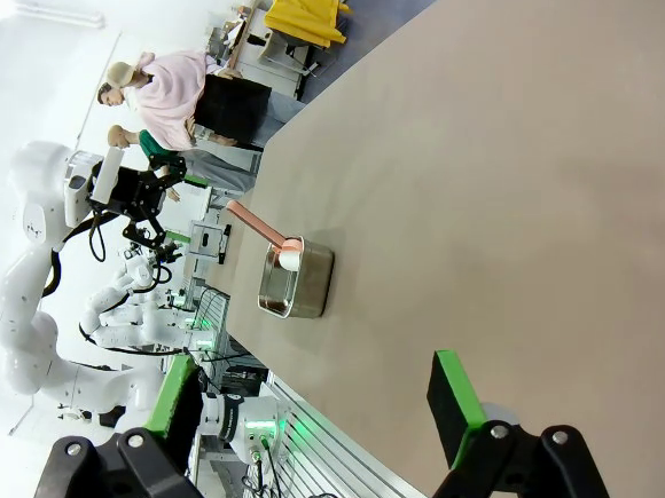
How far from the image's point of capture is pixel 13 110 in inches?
137.09

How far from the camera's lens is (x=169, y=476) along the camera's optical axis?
0.255ft

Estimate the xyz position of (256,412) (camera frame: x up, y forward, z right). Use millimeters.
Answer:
(-424, 1009, -196)

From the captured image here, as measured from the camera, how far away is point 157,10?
3957 millimetres

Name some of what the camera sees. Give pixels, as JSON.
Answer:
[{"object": "pan", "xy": [296, 279]}]

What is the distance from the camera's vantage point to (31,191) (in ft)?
1.74

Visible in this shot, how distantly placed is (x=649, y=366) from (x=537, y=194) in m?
0.17

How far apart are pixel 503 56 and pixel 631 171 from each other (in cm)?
20.4

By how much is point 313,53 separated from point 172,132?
2370mm

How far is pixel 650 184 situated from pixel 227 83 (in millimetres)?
2160

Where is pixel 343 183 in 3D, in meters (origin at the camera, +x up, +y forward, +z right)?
(0.104, 0.658, 0.017)

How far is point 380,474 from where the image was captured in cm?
62.4

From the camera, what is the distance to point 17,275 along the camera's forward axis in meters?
0.55

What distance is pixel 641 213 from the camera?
22.2 centimetres

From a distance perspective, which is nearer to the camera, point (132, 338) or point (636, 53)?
point (636, 53)

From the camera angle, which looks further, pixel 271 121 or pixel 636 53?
pixel 271 121

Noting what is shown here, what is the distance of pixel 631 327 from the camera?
0.21 m

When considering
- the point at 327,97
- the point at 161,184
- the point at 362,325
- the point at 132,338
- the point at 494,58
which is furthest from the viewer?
the point at 132,338
